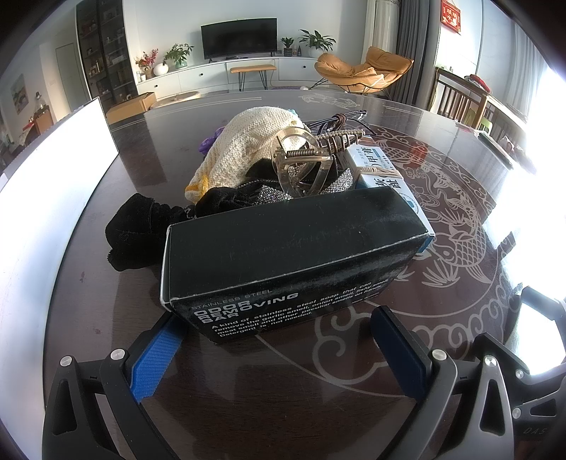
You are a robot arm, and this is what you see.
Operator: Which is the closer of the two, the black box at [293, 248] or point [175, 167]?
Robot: black box at [293, 248]
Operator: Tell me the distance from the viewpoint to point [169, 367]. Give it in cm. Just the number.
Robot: 10
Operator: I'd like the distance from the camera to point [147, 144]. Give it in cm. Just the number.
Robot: 27
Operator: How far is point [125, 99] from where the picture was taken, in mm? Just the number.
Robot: 1863
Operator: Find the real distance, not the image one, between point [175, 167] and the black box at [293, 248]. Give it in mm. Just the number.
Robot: 208
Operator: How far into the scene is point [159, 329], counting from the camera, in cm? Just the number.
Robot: 8
